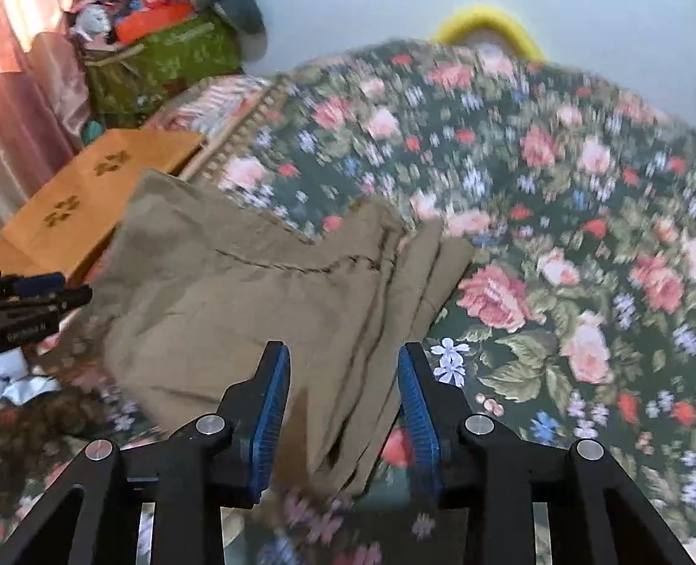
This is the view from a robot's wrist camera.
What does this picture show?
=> A black and blue two-fingered gripper reaches toward a folded brownish-khaki garment lying on a dark green floral cloth, with a wooden surface and other items in the background.
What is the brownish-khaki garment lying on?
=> It is lying on a dark green cloth with a floral pattern.
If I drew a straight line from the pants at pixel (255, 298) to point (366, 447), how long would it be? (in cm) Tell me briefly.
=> Best guess: 12.0 cm.
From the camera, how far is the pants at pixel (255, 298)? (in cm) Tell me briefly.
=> It's about 23.6 cm away.
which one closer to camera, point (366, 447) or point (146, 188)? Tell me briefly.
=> It looks like point (366, 447) is nearer.
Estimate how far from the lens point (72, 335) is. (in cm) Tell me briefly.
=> Roughly 30.8 cm.
